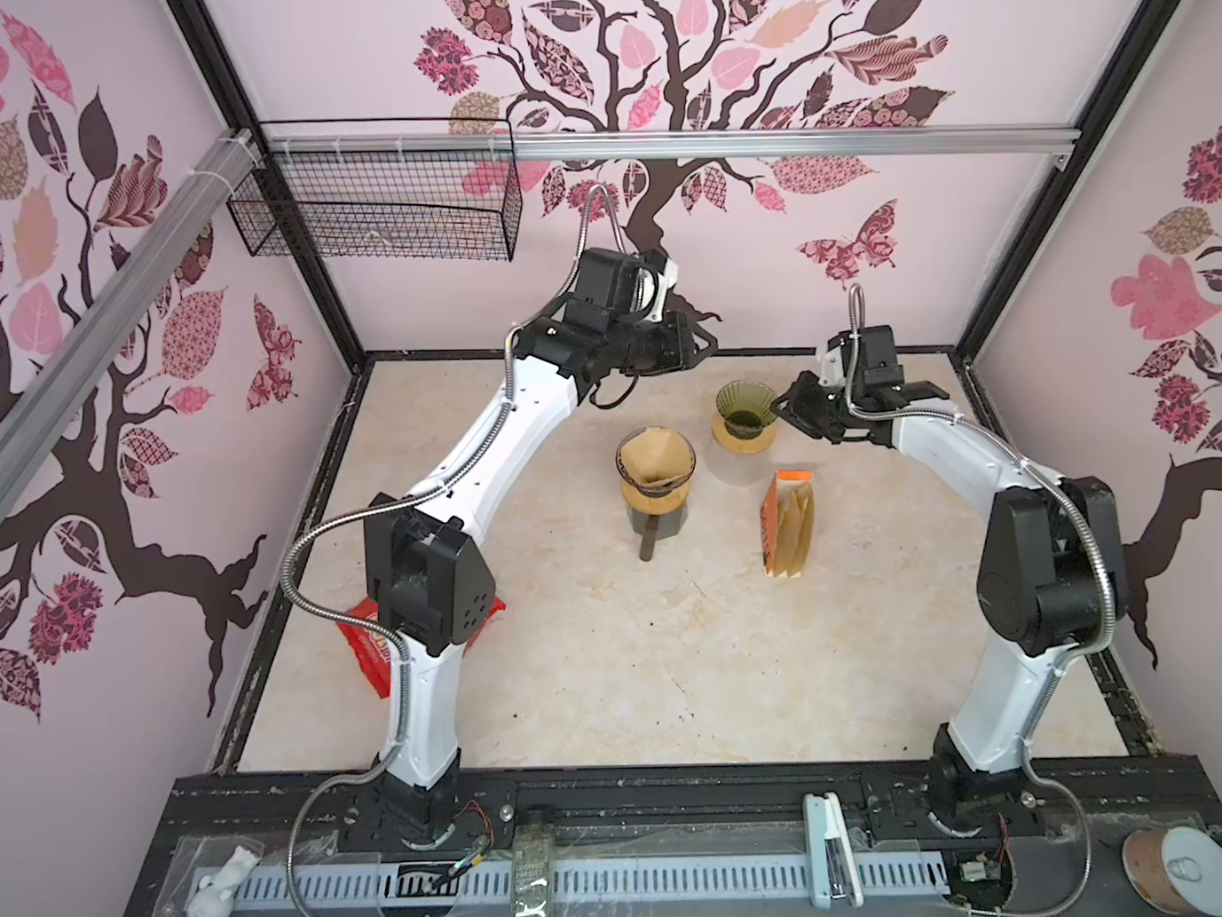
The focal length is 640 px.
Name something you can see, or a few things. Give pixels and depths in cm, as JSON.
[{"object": "orange coffee filter pack", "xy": [789, 509], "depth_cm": 91.7}, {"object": "translucent plastic cup", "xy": [729, 468], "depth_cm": 103.6}, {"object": "brown paper coffee filter", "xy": [653, 453], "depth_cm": 90.5}, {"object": "wooden ring dripper holder", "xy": [656, 506], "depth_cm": 90.4}, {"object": "black wire basket", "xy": [425, 204], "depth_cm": 81.4}, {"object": "white slotted cable duct", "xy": [866, 876], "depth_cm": 72.1}]
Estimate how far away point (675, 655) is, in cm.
87.4
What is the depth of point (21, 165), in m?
0.589
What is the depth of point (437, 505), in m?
0.513
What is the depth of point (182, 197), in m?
0.783
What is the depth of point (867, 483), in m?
1.049
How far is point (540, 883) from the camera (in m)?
0.674
